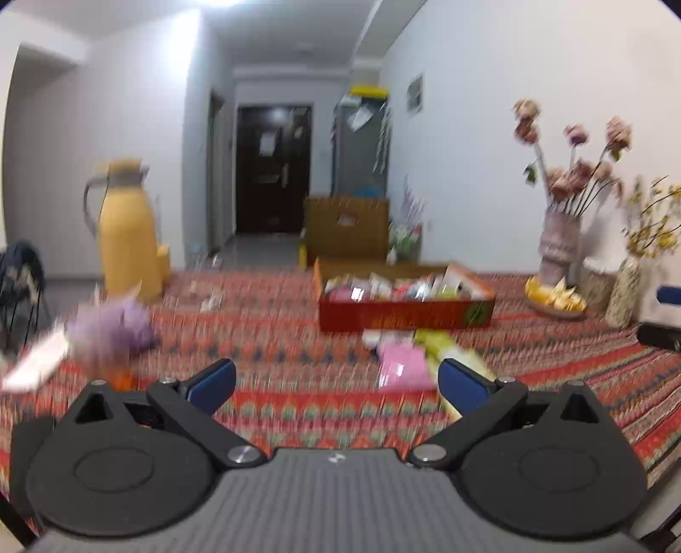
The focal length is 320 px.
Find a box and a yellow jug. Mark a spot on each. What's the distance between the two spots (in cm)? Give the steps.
Box: at (341, 227), depth ≈ 143.3 cm
Yellow jug: at (126, 229), depth ≈ 54.2 cm
Offset in the image plane ≈ 47.1 cm
Depth offset = 143.3 − 54.2 = 89.1 cm
Straight-line distance = √(offset in the image plane² + depth offset²) = √(47.1² + 89.1²) = 100.8 cm
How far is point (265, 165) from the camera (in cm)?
460.2
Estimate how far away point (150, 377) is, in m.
0.373
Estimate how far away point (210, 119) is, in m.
3.306
